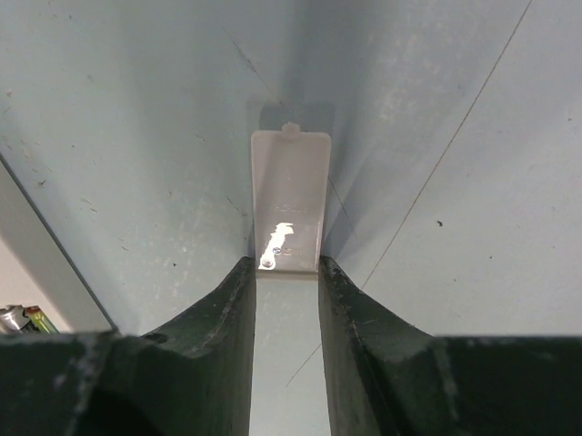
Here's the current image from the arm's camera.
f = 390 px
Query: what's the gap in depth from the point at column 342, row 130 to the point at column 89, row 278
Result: 44mm.
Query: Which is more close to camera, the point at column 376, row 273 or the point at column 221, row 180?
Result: The point at column 221, row 180.
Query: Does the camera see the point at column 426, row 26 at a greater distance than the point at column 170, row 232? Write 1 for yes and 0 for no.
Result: 0
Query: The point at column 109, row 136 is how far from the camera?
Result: 123mm.
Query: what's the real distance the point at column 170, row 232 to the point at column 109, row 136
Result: 41mm.
